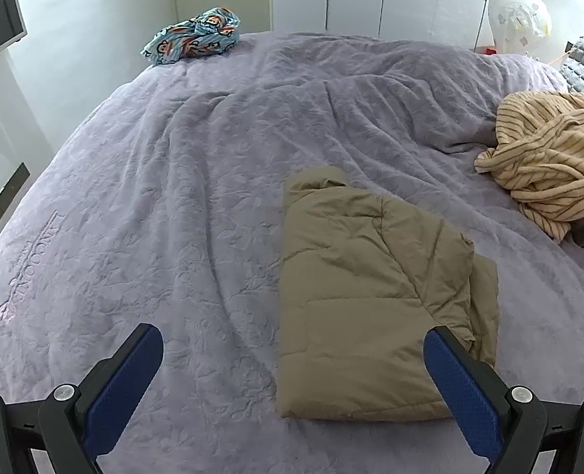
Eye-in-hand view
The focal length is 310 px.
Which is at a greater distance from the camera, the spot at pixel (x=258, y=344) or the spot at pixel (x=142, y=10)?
the spot at pixel (x=142, y=10)

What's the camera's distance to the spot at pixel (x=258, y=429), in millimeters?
approximately 333 mm

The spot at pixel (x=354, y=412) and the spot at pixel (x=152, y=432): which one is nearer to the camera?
the spot at pixel (x=354, y=412)

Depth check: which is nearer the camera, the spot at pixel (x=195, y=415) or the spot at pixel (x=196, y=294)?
the spot at pixel (x=195, y=415)

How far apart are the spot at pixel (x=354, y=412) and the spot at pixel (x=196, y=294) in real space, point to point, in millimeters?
approximately 272 mm

